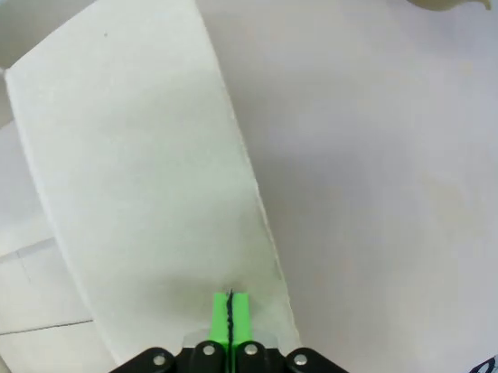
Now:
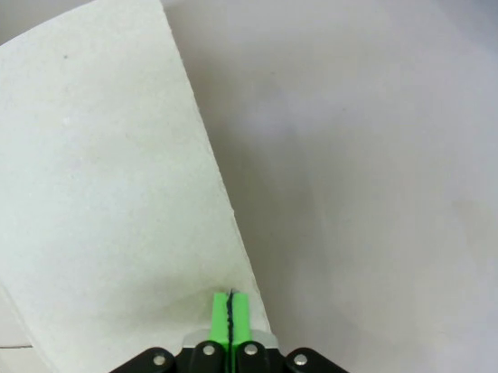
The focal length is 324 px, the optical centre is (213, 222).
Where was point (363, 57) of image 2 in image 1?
[341, 68]
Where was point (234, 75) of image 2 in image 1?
[244, 81]
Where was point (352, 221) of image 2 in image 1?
[337, 196]
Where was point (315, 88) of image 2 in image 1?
[306, 92]
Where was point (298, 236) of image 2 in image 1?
[295, 208]
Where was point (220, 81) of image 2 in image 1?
[234, 86]
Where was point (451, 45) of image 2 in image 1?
[411, 57]
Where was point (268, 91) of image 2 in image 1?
[270, 94]
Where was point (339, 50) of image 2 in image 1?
[323, 63]
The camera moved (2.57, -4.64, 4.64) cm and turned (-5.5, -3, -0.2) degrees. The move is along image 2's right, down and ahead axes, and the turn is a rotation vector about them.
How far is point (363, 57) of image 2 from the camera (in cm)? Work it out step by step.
Same point in image 1: (341, 68)
Lens distortion: too large to triangulate
Estimated depth: about 17.0 cm
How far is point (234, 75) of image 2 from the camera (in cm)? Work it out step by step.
Same point in image 1: (244, 81)
Lens distortion: too large to triangulate
Estimated depth: about 18.5 cm
